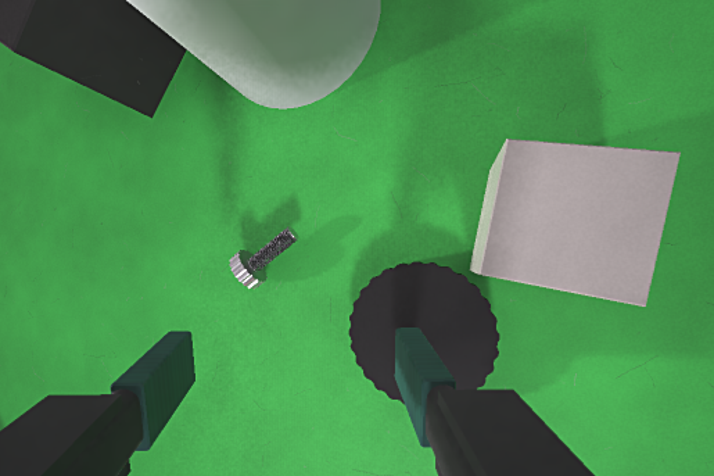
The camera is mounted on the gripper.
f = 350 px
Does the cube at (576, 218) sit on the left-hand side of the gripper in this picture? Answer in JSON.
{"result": false}
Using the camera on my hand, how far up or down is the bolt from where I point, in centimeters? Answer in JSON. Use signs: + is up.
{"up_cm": 2.5}
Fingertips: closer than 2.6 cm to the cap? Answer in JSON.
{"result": false}
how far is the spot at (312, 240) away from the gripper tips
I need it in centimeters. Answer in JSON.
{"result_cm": 5.9}
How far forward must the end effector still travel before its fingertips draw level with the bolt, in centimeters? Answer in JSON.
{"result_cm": 4.0}
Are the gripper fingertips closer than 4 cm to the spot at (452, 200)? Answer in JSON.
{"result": false}
